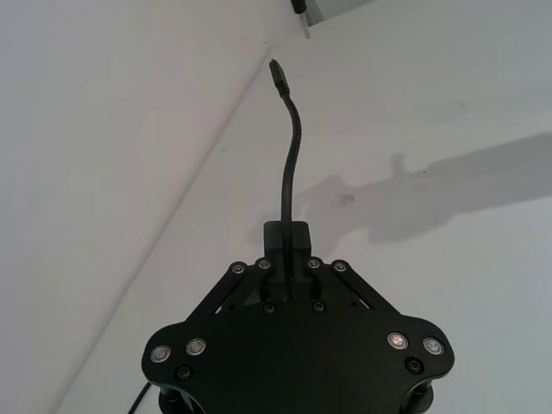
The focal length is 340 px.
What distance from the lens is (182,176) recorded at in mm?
571

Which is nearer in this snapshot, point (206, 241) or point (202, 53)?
point (206, 241)

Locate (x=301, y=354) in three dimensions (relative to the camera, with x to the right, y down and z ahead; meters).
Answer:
(0.007, 0.043, 0.096)

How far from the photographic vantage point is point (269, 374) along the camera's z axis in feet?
0.296

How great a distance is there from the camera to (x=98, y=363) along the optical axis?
403mm

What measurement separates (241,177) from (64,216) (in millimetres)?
248

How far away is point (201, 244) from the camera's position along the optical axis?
472 mm

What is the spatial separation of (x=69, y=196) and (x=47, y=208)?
0.095 ft

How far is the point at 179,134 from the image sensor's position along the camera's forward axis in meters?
0.566

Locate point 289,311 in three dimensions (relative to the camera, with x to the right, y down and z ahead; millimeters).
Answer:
(4, 36, 110)

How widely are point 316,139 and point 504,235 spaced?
0.288 metres

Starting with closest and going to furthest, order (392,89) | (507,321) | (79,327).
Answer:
(507,321) < (79,327) < (392,89)

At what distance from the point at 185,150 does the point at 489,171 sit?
0.443 m

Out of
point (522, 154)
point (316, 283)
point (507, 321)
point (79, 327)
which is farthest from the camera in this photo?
point (79, 327)

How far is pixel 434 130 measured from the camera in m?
0.423

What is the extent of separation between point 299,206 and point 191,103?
295mm

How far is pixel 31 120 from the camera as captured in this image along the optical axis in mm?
379

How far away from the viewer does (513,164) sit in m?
0.341

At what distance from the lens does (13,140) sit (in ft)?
1.196

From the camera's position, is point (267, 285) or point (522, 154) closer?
point (267, 285)

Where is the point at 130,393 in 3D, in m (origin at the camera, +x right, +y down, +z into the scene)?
(-0.156, 0.204, 0.357)

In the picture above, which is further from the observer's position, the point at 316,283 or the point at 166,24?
the point at 166,24

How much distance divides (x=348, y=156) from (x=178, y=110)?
295 millimetres
